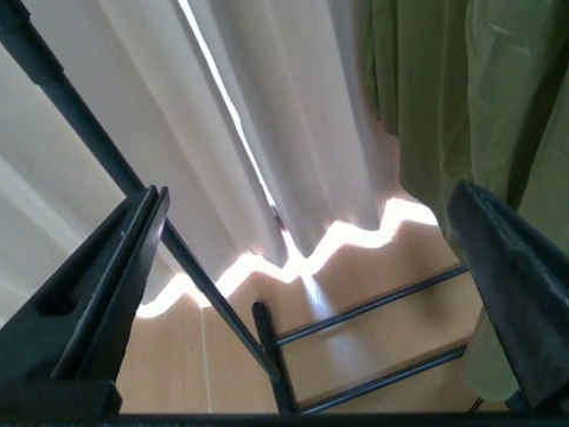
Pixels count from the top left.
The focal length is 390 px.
Question: Check which of pixel <160, 44> and pixel <183, 403> is farther from the camera.
Answer: pixel <183, 403>

Question: Which is more close to camera, pixel <158, 97> or pixel <403, 314>?
Answer: pixel <158, 97>

Question: depth check: pixel <49, 165> beyond pixel <340, 341>?
Answer: no

Question: I'm wondering how far pixel <160, 44> is from pixel <445, 395>. Give it in centimeters.
Answer: about 75.9 centimeters

Question: Find the real distance, not the image one, between pixel <158, 97> and pixel <183, 403>. Give it in centimeters.
Answer: about 64.1 centimeters

Question: Work out how far pixel <445, 395> is from the camera's viewpoint. Give it in centimeters.
Answer: about 71.8 centimeters

Question: Pixel <340, 341> and pixel <49, 165>: distance in centimeters?
Answer: about 64.4 centimeters

